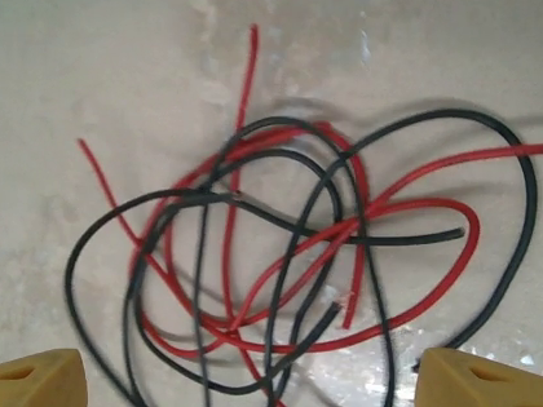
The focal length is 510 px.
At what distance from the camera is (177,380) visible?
249mm

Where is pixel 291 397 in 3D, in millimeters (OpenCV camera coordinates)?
(8, 83, 220)

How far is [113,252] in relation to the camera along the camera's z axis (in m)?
0.260

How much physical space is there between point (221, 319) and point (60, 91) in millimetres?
148

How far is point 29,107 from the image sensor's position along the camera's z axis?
0.278 metres

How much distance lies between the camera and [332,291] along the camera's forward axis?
0.205 meters

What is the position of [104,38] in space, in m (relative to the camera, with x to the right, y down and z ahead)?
(-0.083, -0.082, 0.245)

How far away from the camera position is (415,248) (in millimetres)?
187

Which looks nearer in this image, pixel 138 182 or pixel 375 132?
pixel 375 132

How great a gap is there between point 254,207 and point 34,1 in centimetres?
17.2

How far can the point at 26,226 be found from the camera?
29.1 cm

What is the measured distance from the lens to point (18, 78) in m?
0.279

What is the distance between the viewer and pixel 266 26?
0.204m

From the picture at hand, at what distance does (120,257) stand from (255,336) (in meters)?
0.083

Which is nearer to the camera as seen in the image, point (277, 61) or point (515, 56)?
point (515, 56)

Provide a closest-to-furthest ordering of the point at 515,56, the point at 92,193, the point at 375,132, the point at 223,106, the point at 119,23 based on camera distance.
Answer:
1. the point at 515,56
2. the point at 375,132
3. the point at 223,106
4. the point at 119,23
5. the point at 92,193

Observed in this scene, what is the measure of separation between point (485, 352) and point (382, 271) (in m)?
0.044

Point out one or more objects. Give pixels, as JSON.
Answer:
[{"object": "tangled red-and-black wires", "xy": [277, 271]}]
